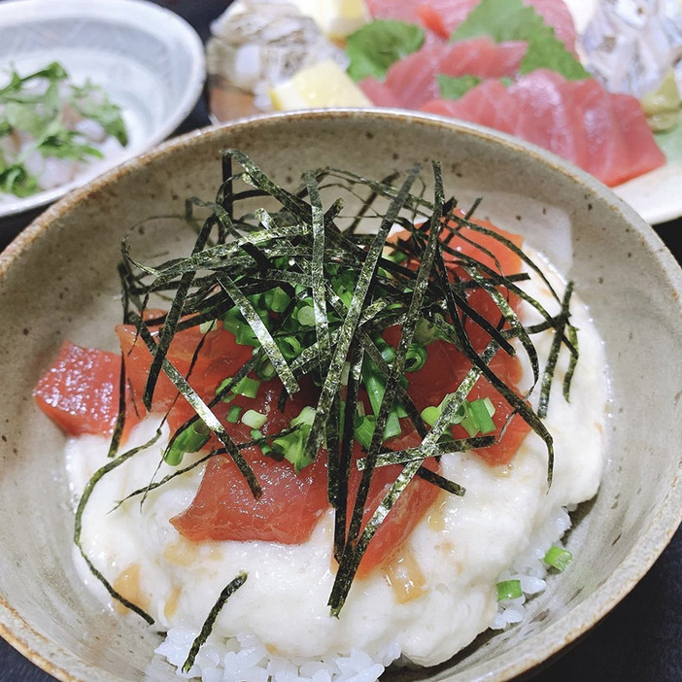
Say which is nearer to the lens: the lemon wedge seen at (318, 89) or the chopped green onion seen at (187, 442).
The chopped green onion
